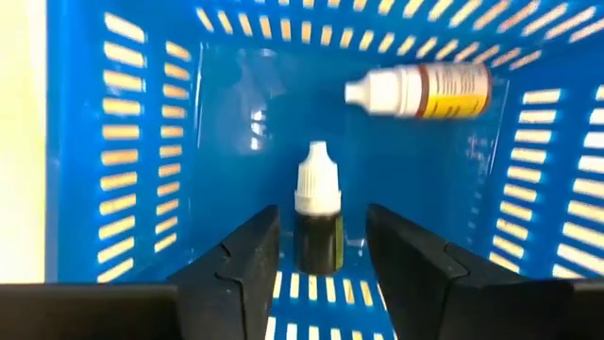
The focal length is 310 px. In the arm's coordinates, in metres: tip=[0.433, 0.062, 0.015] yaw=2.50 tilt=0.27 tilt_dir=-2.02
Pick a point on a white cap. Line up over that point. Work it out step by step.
White cap: pixel (318, 183)
Spot straight below the gripper: (330, 221)
Gap right in the picture ≈ -0.004 m
Gap up in the picture ≈ 0.014 m
Picture right, in the arm's axes = (cos(yaw), sin(yaw)) = (cos(2.50), sin(2.50)) = (-0.801, 0.598)
Picture up, in the arm's axes = (-sin(yaw), cos(yaw)) = (-0.598, -0.801)
Move = gap right × picture right + gap up × picture up = -0.004 × (-0.801, 0.598) + 0.014 × (-0.598, -0.801) = (-0.005, -0.014) m
New position = tip + move = (0.433, 0.062) + (-0.005, -0.014) = (0.428, 0.048) m
Distance to move = √((-0.005)² + (-0.014)²) = 0.015 m
Already lined up (within 0.02 m)? 0.015 < 0.02, so yes
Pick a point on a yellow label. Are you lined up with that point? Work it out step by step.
Yellow label: pixel (426, 92)
Spot straight below the gripper: (330, 221)
Gap right in the picture ≈ 0.031 m
Gap up in the picture ≈ 0.045 m
Picture right, in the arm's axes = (cos(yaw), sin(yaw)) = (cos(2.50), sin(2.50)) = (-0.801, 0.598)
Picture up, in the arm's axes = (-sin(yaw), cos(yaw)) = (-0.598, -0.801)
Move = gap right × picture right + gap up × picture up = 0.031 × (-0.801, 0.598) + 0.045 × (-0.598, -0.801) = (-0.052, -0.018) m
New position = tip + move = (0.433, 0.062) + (-0.052, -0.018) = (0.381, 0.044) m
Distance to move = √((-0.052)² + (-0.018)²) = 0.055 m
Lined up (within 0.02 m)? 0.055 ≥ 0.02, so no
